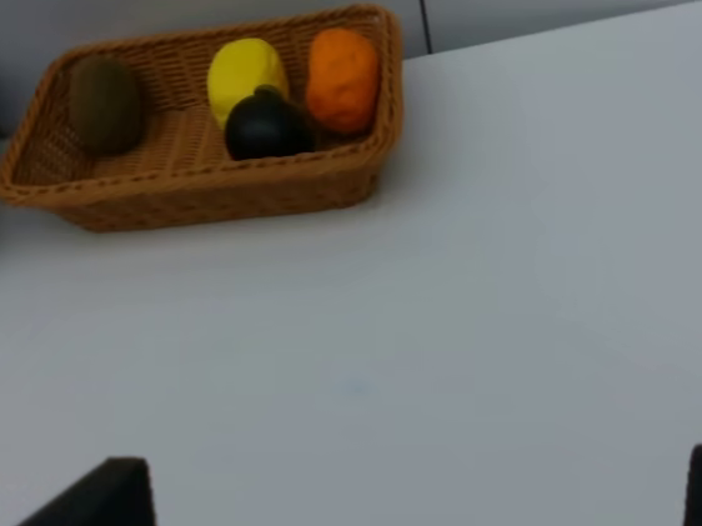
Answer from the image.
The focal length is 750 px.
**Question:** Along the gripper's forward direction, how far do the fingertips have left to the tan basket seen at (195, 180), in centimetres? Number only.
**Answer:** 40.9

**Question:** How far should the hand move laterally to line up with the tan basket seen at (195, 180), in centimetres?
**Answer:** left: 13.7

